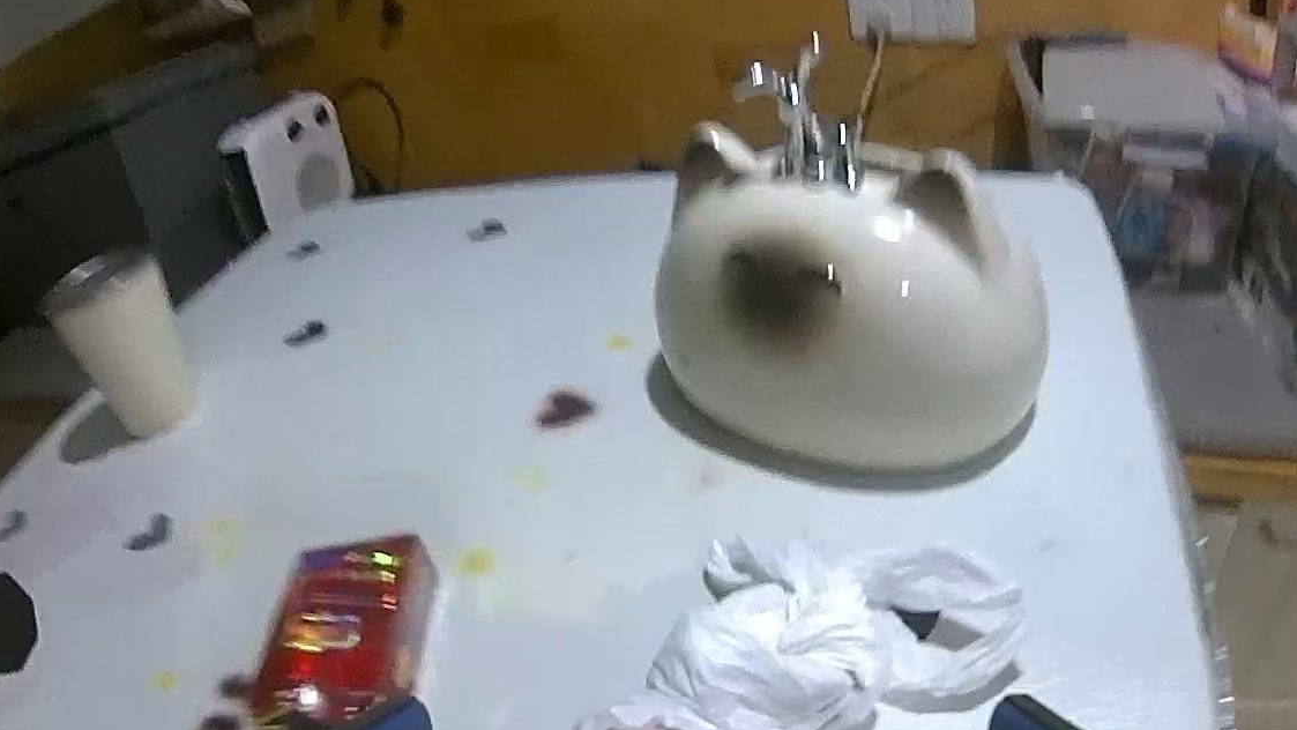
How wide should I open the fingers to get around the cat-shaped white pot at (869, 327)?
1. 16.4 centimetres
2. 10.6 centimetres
1

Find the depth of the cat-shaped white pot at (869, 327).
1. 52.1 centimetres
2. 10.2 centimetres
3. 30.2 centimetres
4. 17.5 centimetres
3

